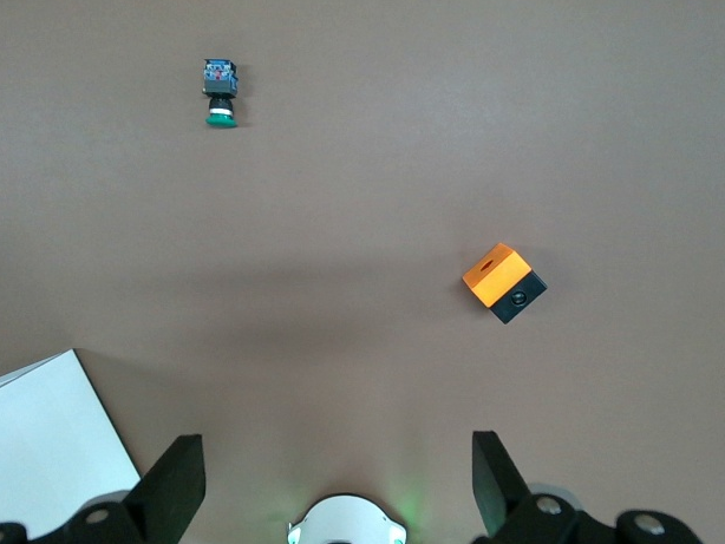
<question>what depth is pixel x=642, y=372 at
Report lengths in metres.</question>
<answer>About 0.659 metres</answer>
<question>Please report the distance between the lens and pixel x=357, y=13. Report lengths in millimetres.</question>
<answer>About 579 millimetres</answer>
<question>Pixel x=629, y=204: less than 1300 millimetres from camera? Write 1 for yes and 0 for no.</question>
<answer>1</answer>
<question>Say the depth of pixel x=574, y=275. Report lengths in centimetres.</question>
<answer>About 63.4 centimetres</answer>
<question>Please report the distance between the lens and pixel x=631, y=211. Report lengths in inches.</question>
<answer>About 24.1 inches</answer>
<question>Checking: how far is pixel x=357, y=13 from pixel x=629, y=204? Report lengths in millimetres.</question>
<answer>About 440 millimetres</answer>
